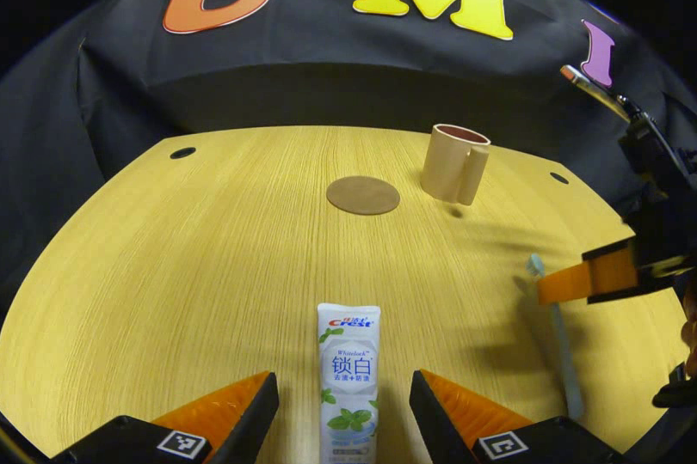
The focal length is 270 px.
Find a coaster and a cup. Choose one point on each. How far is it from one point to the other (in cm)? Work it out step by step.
Coaster: pixel (358, 193), depth ≈ 29.9 cm
Cup: pixel (458, 150), depth ≈ 25.4 cm
Difference in the image plane ≈ 11.9 cm
Depth difference = 29.9 − 25.4 = 4.5 cm
Total distance = √(difference in the image plane² + depth difference²) = √(11.9² + 4.5²) = 12.7 cm
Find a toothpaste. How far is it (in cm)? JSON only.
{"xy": [347, 322], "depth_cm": 16.7}
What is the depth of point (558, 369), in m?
0.16
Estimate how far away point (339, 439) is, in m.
0.11
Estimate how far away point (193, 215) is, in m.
0.26
